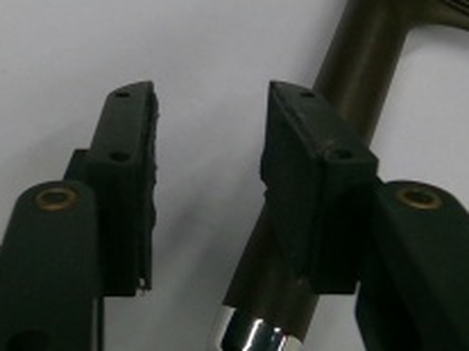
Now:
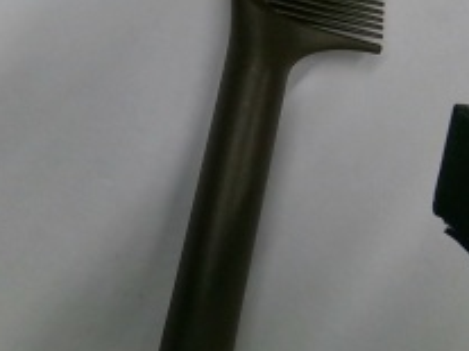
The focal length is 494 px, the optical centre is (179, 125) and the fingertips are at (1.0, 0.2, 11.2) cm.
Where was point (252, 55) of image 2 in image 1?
[378, 2]
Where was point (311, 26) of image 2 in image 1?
out of view
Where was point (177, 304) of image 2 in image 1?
[260, 231]
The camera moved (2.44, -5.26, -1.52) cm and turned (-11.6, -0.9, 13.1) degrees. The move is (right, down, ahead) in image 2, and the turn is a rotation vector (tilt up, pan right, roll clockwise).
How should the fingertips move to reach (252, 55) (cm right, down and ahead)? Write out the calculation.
Match in image 1: (378, 2)
Lens distortion: small
Without the rotation = (378, 2) rotated by (11.6, 0.9, -13.1) degrees = (356, -160)
Disparity in y = -160 - 55 = -215 px
Pixels from centre = -160 - 125 = -285 px
Depth = (focal length * move down - pixels from centre * move ahead) / disparity = (494 * (-5.26) - (-285) * (-1.52)) / (-215) = (-2598.44 - 433.2) / (-215) = -3031.64 / (-215) = 14.1 cm
Right of the camera = (x - centre x) * depth / focal length = (252 - 179) * 14.1 / 494 = 2.1 cm
Down from the camera = (y - centre y) * depth / focal length = (55 - 125) * 14.1 / 494 = -2.0 cm
From the fingertips = (right, down, depth) - fingertips = (2.1, -2.0, 14.1) - (1.0, 0.2, 11.2) = (1.1, -2.2, 2.9) cm
Between the fingers? no
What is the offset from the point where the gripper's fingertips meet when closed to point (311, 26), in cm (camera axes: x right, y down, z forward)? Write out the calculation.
Match in image 1: out of view, so can't triangulate
Estimated depth: about 14.7 cm
Right of the camera = (x - centre x) * depth / focal length = (311 - 179) * 14.7 / 494 = 3.9 cm
Down from the camera = (y - centre y) * depth / focal length = (26 - 125) * 14.7 / 494 = -2.9 cm
From the fingertips = (right, down, depth) - fingertips = (3.9, -2.9, 14.7) - (1.0, 0.2, 11.2) = (2.9, -3.1, 3.5) cm
Between the fingers? no
